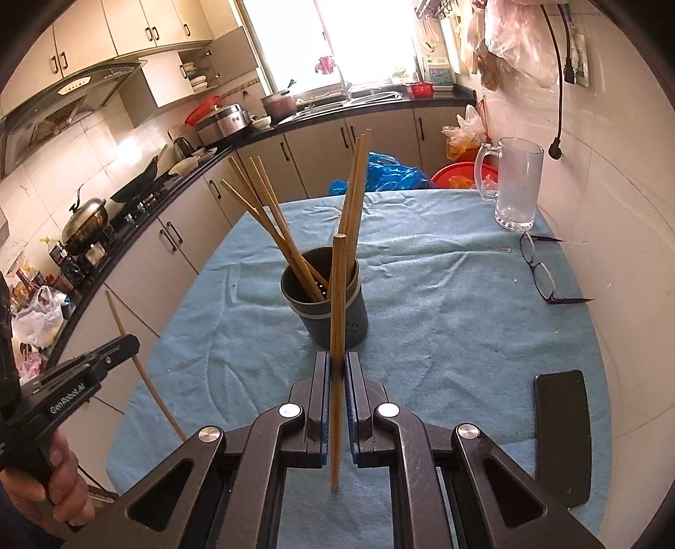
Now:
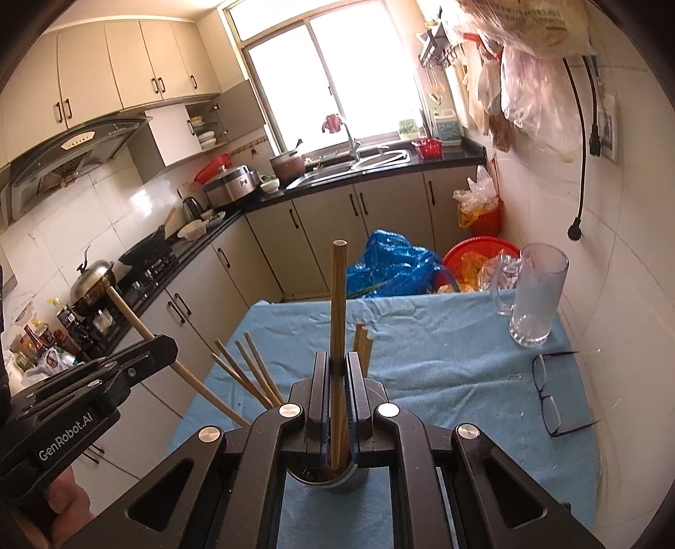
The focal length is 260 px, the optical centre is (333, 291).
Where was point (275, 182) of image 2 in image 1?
[267, 119]
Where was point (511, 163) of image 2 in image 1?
[498, 101]
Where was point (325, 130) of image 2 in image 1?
[318, 70]
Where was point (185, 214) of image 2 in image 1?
[176, 153]
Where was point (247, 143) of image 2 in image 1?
[238, 85]
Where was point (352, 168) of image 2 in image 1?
[344, 105]
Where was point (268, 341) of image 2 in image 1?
[263, 232]
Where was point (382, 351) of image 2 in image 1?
[375, 228]
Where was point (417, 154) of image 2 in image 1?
[408, 94]
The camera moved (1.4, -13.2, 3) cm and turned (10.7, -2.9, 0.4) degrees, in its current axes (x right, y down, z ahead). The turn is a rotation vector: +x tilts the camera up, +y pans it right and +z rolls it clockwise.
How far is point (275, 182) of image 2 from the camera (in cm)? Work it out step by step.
In image 1: (267, 119)
Lens distortion: too large to triangulate
Depth ≈ 155.3 cm
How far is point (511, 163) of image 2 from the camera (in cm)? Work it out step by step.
In image 1: (498, 101)
Lens distortion: too large to triangulate
Depth ≈ 68.5 cm
